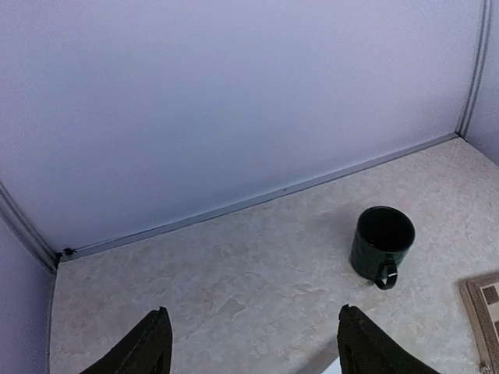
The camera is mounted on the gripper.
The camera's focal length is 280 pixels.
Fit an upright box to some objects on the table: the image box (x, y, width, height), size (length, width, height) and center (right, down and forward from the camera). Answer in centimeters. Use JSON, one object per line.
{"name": "dark green mug", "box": [350, 206, 65, 84], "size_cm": [11.3, 8.8, 8.6], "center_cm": [19.3, 9.7, 37.8]}

